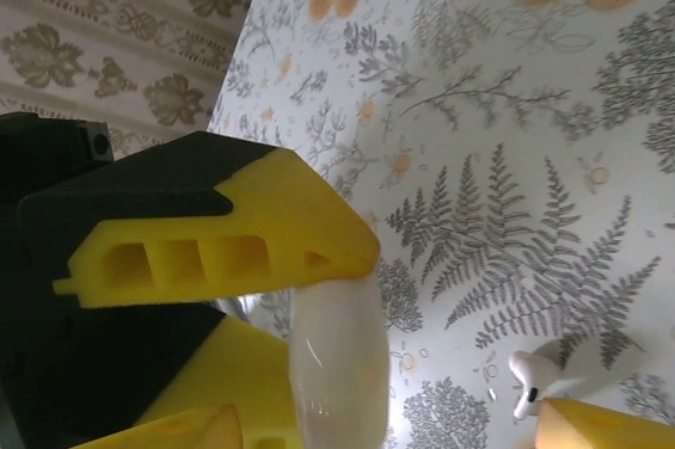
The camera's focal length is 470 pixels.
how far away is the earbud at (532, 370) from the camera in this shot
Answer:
around 8 inches
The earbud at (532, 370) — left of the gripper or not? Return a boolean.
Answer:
false
